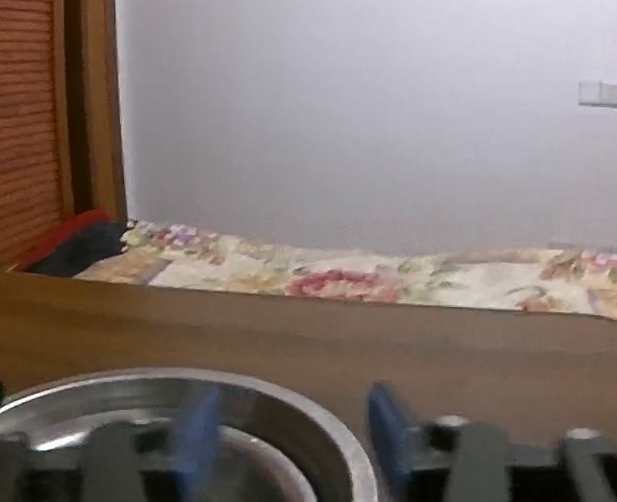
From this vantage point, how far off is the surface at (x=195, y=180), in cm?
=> 243.8
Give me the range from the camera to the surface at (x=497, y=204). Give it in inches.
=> 83.0
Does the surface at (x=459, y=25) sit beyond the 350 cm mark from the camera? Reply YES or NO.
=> NO.
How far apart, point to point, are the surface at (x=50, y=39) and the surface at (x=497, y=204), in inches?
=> 62.7
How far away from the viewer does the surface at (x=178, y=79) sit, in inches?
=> 92.2
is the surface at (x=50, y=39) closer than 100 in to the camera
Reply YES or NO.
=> YES.
